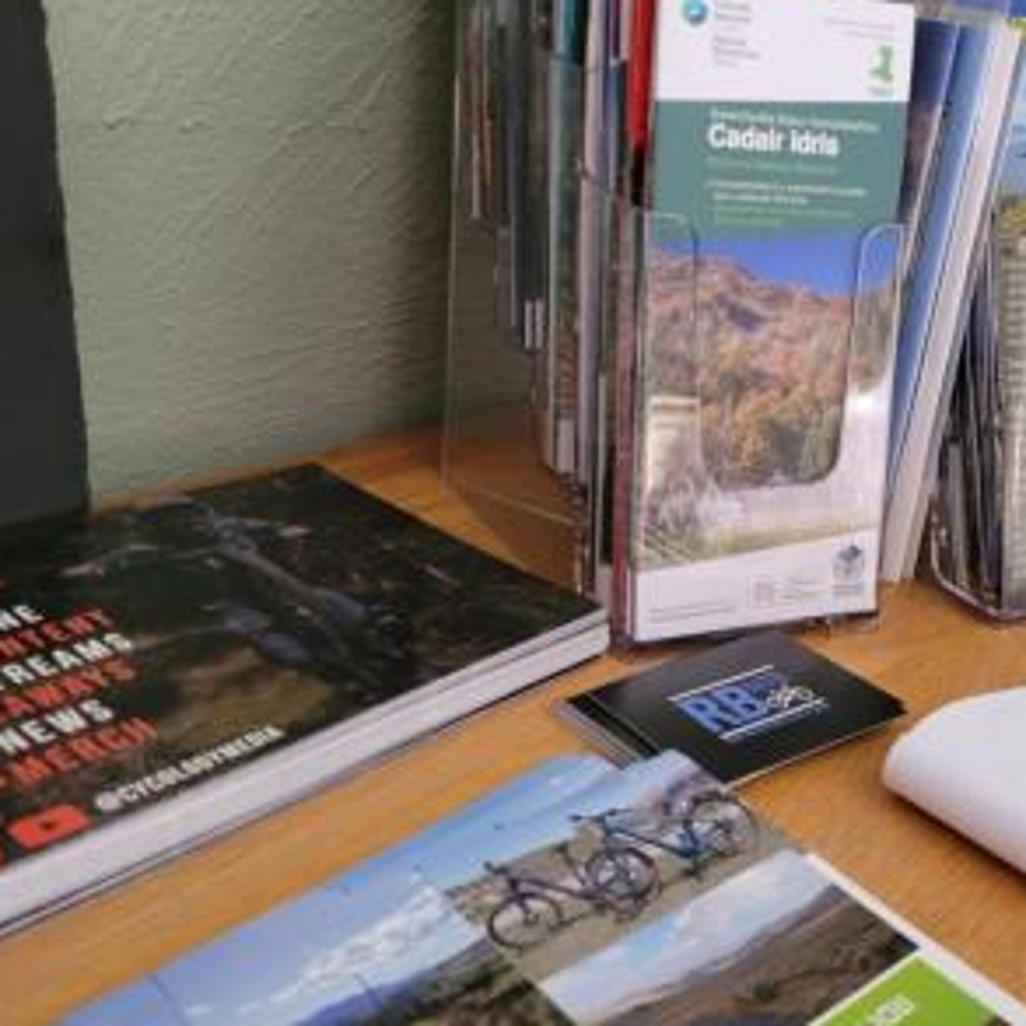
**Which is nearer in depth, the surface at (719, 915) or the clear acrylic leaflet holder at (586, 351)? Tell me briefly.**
Going with the surface at (719, 915).

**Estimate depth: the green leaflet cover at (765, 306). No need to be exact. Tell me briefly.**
Roughly 60 centimeters.

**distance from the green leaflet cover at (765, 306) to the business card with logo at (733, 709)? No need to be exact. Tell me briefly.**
I'd say 13 centimeters.

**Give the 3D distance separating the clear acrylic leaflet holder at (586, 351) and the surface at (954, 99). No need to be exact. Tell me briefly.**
Roughly 15 centimeters in a straight line.

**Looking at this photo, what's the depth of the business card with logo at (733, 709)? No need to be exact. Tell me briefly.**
56 centimeters from the camera.

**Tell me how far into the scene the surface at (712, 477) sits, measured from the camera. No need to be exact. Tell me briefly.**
The camera is 59 centimeters from the surface at (712, 477).

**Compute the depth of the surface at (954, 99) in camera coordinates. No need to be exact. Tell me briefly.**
I'd say 62 centimeters.

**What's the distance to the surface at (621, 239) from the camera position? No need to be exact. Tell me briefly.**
Looks like 58 centimeters.

